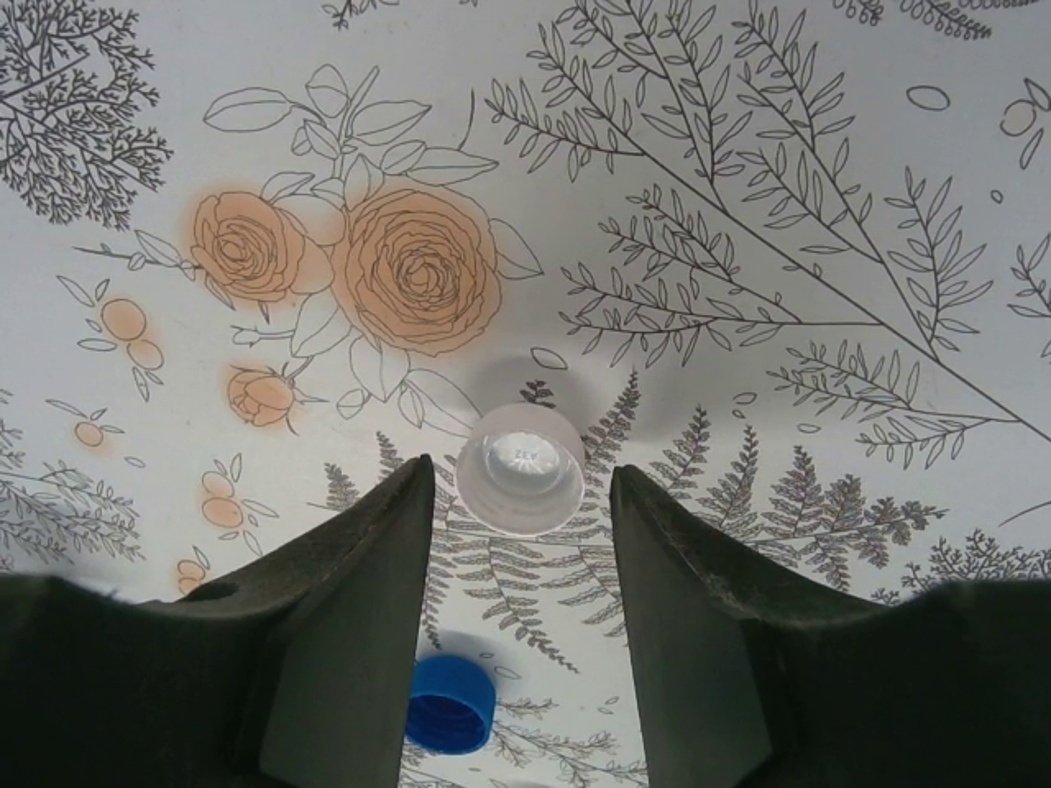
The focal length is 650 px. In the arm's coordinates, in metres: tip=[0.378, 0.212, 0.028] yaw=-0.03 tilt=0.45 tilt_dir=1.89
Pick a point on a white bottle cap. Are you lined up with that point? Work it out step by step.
White bottle cap: pixel (519, 467)
Where the gripper would land: (526, 458)
Error right in the picture ≈ -0.001 m
Error up in the picture ≈ -0.003 m
Picture right, in the arm's axes = (cos(yaw), sin(yaw)) = (cos(-0.03), sin(-0.03)) = (1.000, -0.030)
Picture up, in the arm's axes = (-sin(yaw), cos(yaw)) = (0.030, 1.000)
Move = error right × picture right + error up × picture up = -0.001 × (1.000, -0.030) + (-0.003) × (0.030, 1.000) = (-0.001, -0.003) m
New position = tip + move = (0.378, 0.212) + (-0.001, -0.003) = (0.377, 0.209) m
Length of the move = √((-0.001)² + (-0.003)²) = 0.003 m
Lined up (within 0.02 m)? 0.003 < 0.02, so yes
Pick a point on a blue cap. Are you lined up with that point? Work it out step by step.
Blue cap: pixel (454, 693)
Where the gripper would land: (526, 458)
Error right in the picture ≈ -0.021 m
Error up in the picture ≈ -0.083 m
Picture right, in the arm's axes = (cos(yaw), sin(yaw)) = (cos(-0.03), sin(-0.03)) = (1.000, -0.030)
Picture up, in the arm's axes = (-sin(yaw), cos(yaw)) = (0.030, 1.000)
Move = error right × picture right + error up × picture up = -0.021 × (1.000, -0.030) + (-0.083) × (0.030, 1.000) = (-0.023, -0.082) m
New position = tip + move = (0.378, 0.212) + (-0.023, -0.082) = (0.355, 0.130) m
Length of the move = √((-0.023)² + (-0.082)²) = 0.085 m
Lined up (within 0.02 m)? 0.085 ≥ 0.02, so no
